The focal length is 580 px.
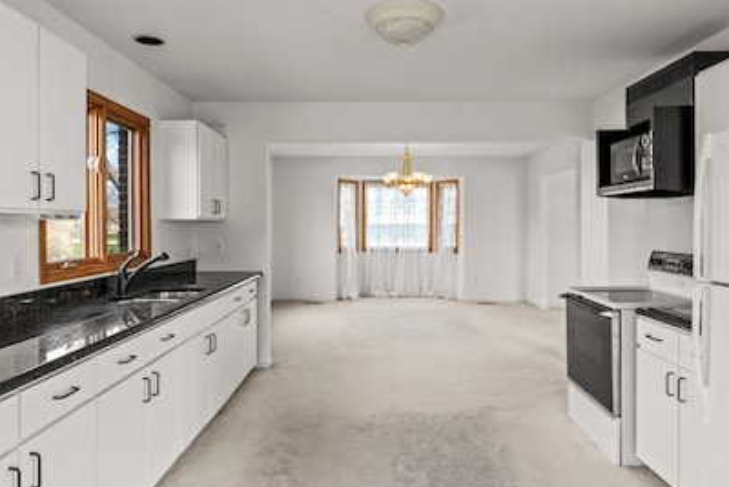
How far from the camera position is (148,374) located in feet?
8.63

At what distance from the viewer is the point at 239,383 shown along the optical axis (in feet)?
14.8

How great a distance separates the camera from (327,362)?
551 centimetres

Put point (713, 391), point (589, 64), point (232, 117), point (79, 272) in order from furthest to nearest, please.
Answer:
1. point (232, 117)
2. point (589, 64)
3. point (79, 272)
4. point (713, 391)

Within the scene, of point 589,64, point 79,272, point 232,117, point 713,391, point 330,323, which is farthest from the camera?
point 330,323

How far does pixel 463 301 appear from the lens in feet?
30.6

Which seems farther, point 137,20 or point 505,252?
point 505,252

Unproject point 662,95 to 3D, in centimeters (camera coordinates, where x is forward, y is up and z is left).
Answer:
(350, 90, -180)

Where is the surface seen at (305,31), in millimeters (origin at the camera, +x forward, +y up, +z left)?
(3381, 1248, 350)

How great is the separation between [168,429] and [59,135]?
1491mm

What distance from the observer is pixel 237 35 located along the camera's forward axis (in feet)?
11.3

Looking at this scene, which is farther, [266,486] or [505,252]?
[505,252]

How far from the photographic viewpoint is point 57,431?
1859mm

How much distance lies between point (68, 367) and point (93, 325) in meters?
0.59

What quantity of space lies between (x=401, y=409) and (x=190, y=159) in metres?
2.45

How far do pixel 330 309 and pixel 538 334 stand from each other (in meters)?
3.12

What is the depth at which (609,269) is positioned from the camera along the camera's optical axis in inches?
193

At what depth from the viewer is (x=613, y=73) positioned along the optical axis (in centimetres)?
434

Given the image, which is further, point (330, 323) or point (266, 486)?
point (330, 323)

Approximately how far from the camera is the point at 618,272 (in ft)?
15.7

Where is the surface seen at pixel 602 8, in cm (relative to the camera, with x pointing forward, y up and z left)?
(305, 125, -126)

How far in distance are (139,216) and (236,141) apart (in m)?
1.39

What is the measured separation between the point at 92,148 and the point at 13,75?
57.5 inches
